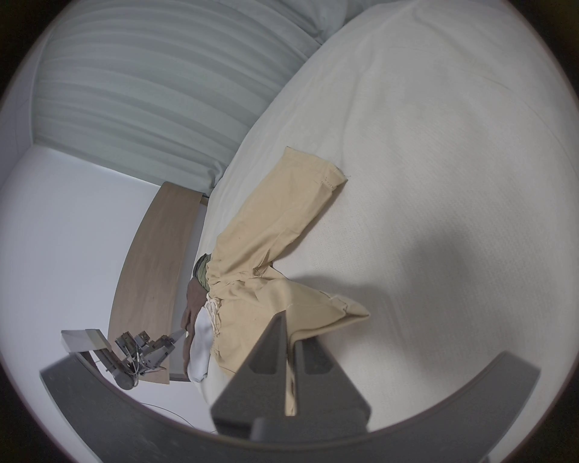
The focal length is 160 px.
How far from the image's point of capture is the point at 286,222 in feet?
0.65

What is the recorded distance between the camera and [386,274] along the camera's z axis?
11.0 cm

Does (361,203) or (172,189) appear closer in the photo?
(361,203)

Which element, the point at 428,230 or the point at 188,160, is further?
the point at 188,160

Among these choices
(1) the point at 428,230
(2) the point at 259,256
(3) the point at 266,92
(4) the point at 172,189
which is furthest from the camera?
(4) the point at 172,189

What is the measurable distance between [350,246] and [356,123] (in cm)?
17.2

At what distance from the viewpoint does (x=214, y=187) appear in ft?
4.24

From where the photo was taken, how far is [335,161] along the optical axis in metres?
0.19

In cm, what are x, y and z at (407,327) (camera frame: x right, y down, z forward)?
(8.6, 6.8, 8.5)

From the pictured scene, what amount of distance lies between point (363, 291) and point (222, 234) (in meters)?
0.37

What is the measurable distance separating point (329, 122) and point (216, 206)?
821 mm

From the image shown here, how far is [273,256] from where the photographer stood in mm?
217

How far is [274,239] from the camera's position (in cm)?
21.5

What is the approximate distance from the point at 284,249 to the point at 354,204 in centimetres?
11.6

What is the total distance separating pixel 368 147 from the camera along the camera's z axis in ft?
0.50

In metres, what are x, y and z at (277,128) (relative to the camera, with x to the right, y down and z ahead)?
(-0.035, -0.349, 0.465)

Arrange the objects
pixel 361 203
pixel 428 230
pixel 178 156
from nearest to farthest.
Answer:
1. pixel 428 230
2. pixel 361 203
3. pixel 178 156

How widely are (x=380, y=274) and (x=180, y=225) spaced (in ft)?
4.40

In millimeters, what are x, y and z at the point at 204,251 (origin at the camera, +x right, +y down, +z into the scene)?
(-439, 95, 759)

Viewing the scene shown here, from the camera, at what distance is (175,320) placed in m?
0.76

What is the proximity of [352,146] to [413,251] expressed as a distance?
0.15 meters

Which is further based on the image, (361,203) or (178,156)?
(178,156)

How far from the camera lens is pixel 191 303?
0.52 metres
